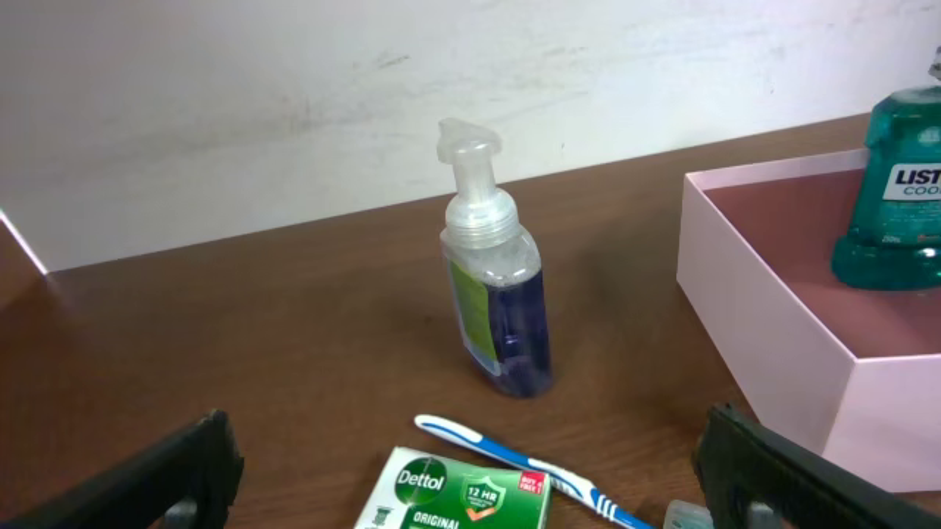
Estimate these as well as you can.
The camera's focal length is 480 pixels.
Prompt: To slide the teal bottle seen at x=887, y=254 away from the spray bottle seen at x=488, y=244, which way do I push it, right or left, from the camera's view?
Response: right

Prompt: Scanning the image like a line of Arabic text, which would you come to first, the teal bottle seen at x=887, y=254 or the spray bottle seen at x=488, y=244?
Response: the teal bottle

